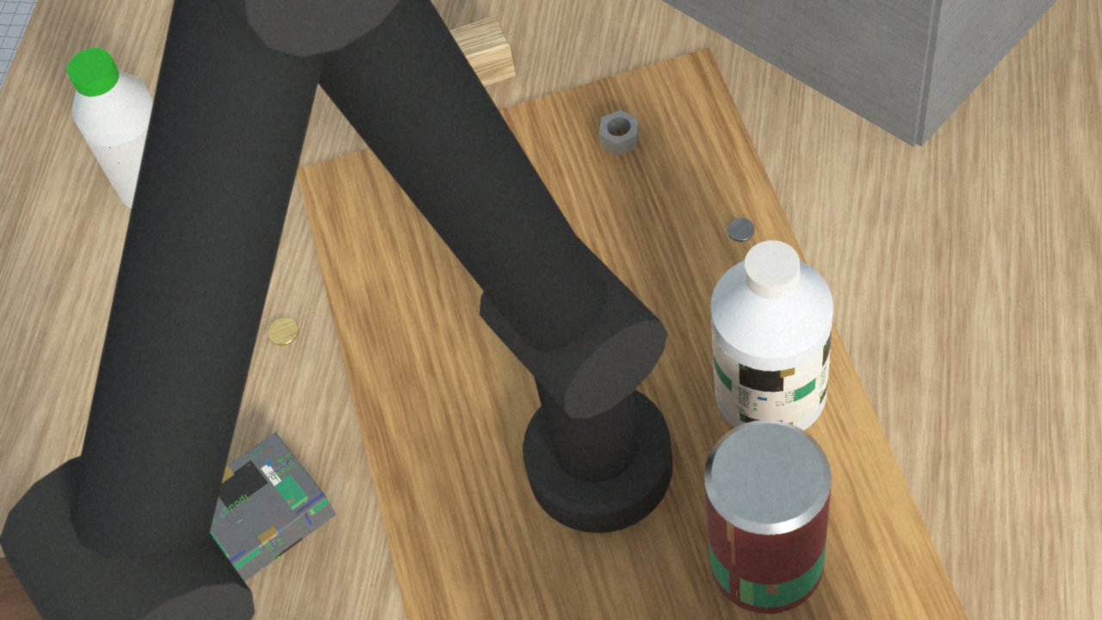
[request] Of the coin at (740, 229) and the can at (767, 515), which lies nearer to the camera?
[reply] can
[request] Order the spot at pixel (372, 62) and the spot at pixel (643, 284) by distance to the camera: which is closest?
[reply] spot at pixel (372, 62)
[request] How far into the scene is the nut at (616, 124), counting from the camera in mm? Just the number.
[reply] 1110
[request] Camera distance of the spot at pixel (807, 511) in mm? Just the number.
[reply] 820
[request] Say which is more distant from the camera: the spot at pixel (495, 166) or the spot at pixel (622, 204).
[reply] spot at pixel (622, 204)
